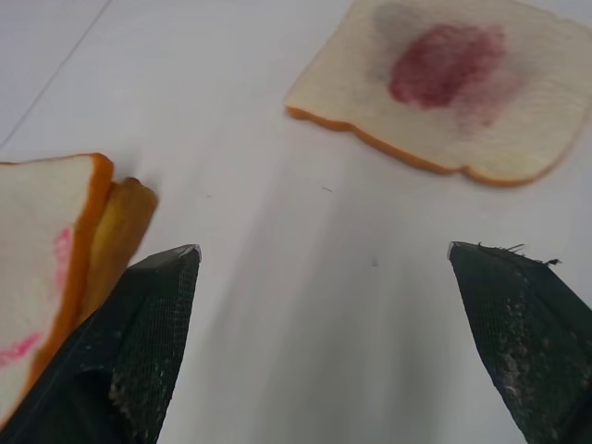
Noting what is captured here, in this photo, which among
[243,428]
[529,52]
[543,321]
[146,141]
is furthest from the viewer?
[146,141]

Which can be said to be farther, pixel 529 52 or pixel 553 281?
pixel 529 52

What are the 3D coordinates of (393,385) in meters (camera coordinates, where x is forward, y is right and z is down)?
(0.145, 0.039, 0.064)

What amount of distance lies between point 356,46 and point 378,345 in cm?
15.4

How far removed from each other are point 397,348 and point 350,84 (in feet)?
0.430

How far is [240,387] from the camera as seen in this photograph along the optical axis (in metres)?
0.160

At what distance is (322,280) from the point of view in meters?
0.168

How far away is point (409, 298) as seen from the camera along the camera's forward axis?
0.509 feet

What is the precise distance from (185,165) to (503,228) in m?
0.165

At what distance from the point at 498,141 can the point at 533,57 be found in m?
0.051

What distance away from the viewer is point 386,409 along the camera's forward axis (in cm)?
14.3

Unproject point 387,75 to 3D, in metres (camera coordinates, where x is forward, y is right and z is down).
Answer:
(0.187, 0.047, -0.077)

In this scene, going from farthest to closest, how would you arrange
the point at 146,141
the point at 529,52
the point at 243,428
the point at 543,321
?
the point at 146,141 > the point at 529,52 > the point at 243,428 > the point at 543,321

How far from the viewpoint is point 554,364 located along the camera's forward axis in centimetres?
6.3

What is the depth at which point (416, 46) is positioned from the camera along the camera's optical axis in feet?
0.620

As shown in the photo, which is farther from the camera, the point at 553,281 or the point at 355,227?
the point at 355,227

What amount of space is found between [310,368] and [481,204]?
10.5 cm

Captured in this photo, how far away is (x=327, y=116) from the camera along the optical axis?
0.614 ft

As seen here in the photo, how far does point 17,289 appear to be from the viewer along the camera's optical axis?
16.8 cm

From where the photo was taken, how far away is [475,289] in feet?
0.294

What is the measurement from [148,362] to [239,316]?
0.341 feet

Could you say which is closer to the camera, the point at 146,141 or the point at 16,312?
the point at 16,312

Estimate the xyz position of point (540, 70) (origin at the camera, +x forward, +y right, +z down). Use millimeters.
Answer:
(171, 116, -73)
